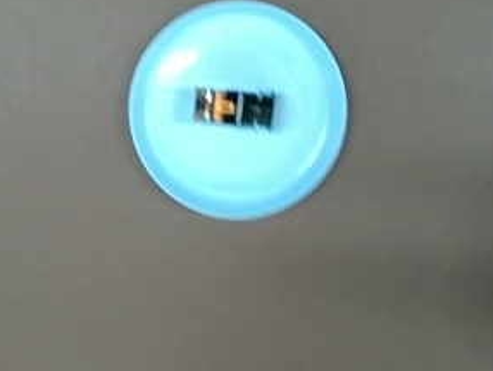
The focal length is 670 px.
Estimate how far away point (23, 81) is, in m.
0.613
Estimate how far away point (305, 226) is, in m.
0.596
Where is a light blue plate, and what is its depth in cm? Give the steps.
Position in the image: (226, 171)
Opposite edges: (238, 0), (238, 218)
Size in pixels = 218 - 0 = 218 px
Actual size ~ 18.6 cm
Distance = focal length * actual size / size in pixels = 670 * 18.6 / 218 = 57.2 cm
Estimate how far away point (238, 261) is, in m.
0.608
